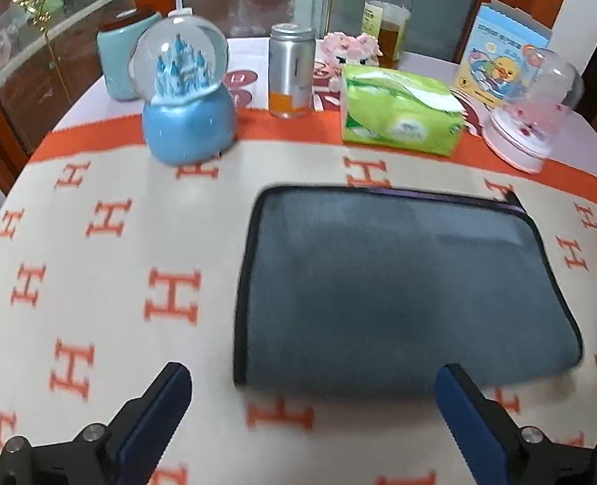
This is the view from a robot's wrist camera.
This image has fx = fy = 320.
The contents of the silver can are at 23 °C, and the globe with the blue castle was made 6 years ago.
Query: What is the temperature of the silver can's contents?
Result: 23 °C
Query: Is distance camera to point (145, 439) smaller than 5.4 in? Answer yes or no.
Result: yes
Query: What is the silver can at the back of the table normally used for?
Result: Holding a drink
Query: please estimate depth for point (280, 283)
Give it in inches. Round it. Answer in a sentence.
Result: The estimated depth of point (280, 283) from the camera is 9 in.
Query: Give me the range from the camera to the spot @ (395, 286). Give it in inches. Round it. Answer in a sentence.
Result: The spot @ (395, 286) appears at a camera distance of 9 in.
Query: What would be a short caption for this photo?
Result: Grey mat on a letter-patterned tablecloth
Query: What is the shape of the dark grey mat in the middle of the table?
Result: Roughly rectangular
